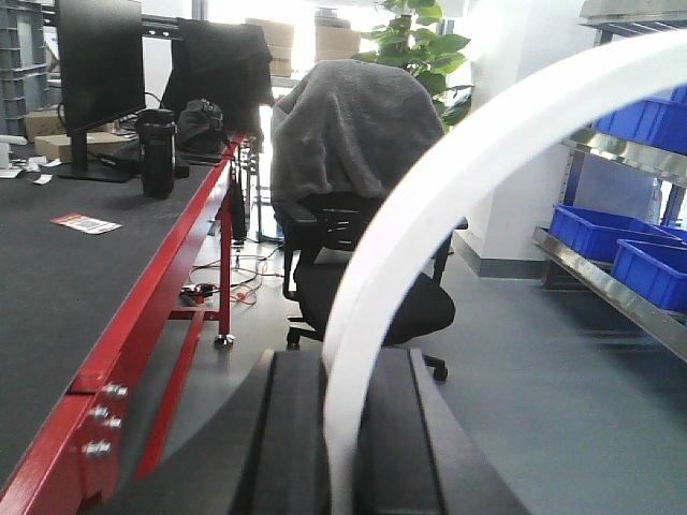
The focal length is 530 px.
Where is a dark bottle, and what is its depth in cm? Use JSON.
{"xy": [156, 151], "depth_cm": 123.1}
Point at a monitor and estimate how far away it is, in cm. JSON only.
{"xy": [99, 63], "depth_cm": 128.2}
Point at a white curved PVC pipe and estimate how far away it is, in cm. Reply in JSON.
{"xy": [429, 205], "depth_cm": 8.2}
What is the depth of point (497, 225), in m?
2.706
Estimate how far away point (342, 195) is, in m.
1.870
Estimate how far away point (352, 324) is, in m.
0.087
